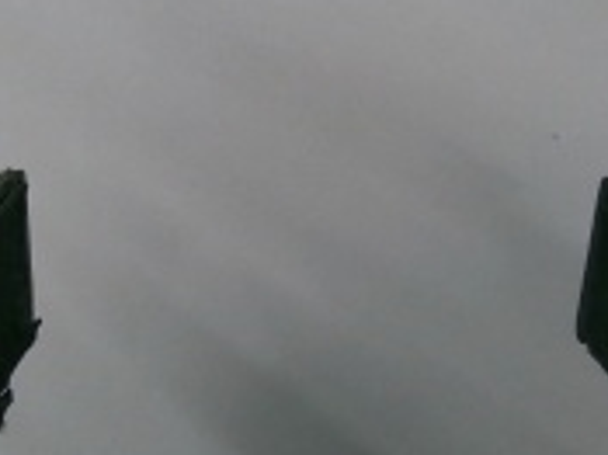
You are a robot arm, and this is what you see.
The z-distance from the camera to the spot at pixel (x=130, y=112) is 16 cm.
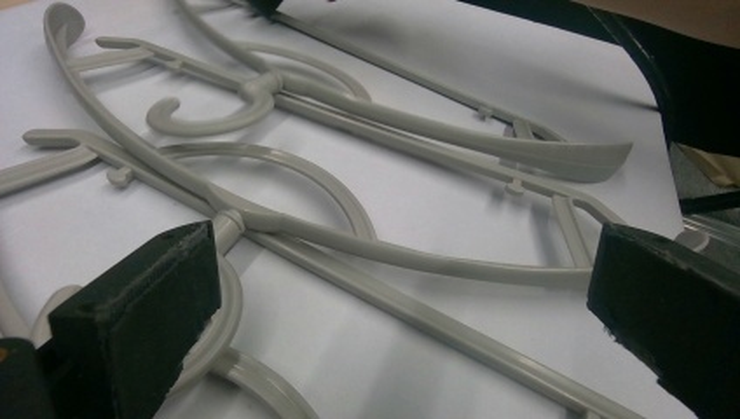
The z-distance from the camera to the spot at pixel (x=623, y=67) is 37 cm.
